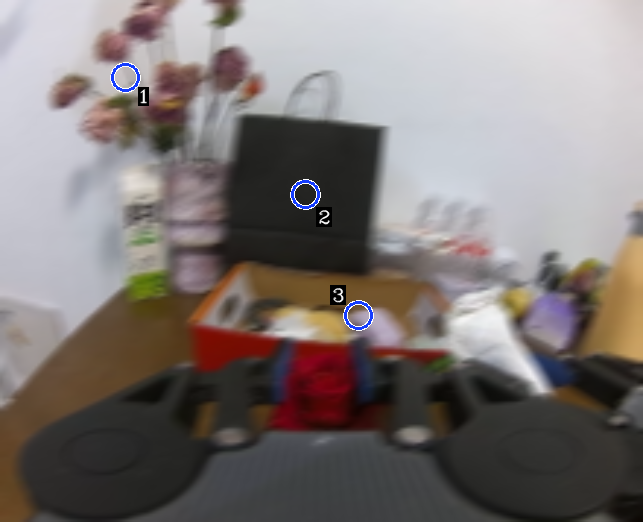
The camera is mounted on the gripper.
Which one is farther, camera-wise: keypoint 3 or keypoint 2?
keypoint 2
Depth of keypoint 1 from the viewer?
20 inches
